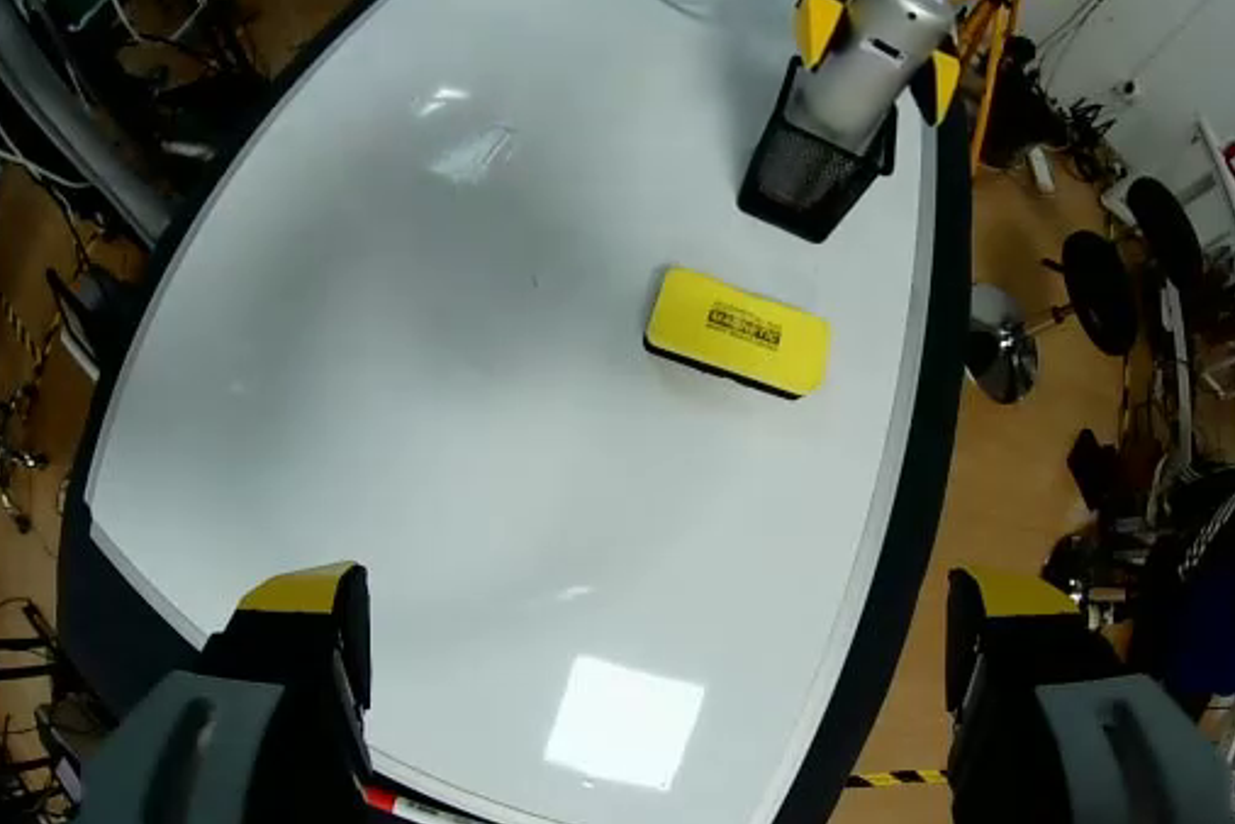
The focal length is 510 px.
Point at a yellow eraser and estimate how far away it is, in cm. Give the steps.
Pixel: (712, 327)
Endpoints: (656, 306), (824, 365)
Span in pixels = sqrt((824 - 656)^2 + (365 - 306)^2) = 178 px
True span ≈ 10.8 cm
Distance = focal length * true span / span in pixels = 510 * 10.8 / 178 = 30.9 cm
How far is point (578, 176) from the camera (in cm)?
34.8
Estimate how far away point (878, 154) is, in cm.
27.5
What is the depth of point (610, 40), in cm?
39.7
